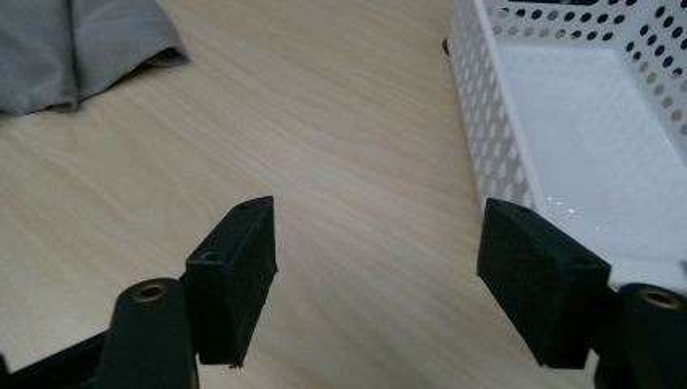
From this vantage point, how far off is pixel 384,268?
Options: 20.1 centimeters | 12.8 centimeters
20.1 centimeters
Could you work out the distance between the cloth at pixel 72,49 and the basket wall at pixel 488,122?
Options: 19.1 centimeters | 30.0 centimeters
30.0 centimeters
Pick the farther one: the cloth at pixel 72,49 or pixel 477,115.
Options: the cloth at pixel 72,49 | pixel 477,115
the cloth at pixel 72,49
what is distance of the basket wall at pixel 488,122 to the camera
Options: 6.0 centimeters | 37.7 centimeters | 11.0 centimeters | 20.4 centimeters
20.4 centimeters
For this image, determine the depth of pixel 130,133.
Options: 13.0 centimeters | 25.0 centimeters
25.0 centimeters
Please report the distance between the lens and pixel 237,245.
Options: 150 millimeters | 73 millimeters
73 millimeters
